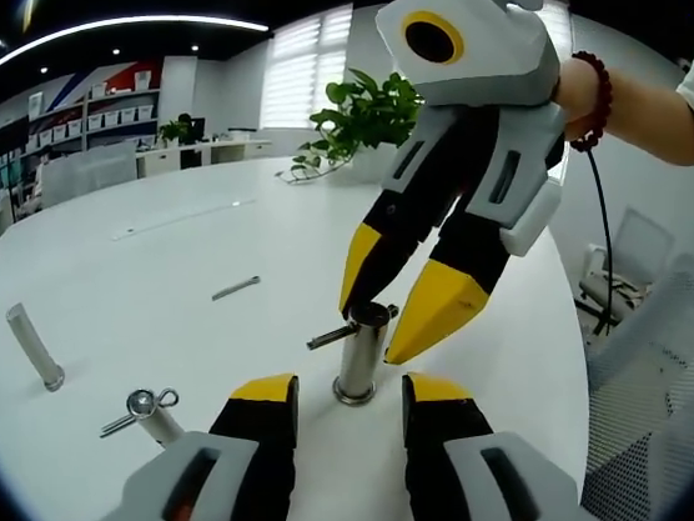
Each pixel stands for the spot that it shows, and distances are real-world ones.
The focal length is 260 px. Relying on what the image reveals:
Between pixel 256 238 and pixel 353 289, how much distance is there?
246mm

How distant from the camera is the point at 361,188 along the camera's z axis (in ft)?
2.236

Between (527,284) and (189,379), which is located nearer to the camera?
(189,379)

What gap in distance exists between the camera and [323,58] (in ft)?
8.780

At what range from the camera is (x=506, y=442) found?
5.2 centimetres

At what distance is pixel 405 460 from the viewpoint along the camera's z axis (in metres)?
0.108

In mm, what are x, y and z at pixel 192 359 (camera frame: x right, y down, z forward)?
(-106, 68, 150)

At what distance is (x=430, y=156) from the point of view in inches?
4.64

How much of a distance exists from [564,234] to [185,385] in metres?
2.433

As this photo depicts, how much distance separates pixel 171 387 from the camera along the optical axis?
12.5cm

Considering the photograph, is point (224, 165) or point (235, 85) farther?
point (235, 85)

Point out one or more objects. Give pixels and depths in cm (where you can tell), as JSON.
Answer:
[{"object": "short upright silver metal pin", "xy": [360, 354], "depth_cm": 12.1}, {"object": "loop-headed cotter pin", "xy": [169, 397]}]

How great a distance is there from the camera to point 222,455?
47 millimetres

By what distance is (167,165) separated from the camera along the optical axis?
2.139m

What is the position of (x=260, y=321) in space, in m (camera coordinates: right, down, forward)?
(-0.068, 0.048, 0.197)

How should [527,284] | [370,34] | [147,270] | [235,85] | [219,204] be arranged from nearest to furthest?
[147,270]
[527,284]
[219,204]
[370,34]
[235,85]

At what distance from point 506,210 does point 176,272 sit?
0.287 m

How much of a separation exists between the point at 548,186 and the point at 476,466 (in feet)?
0.288
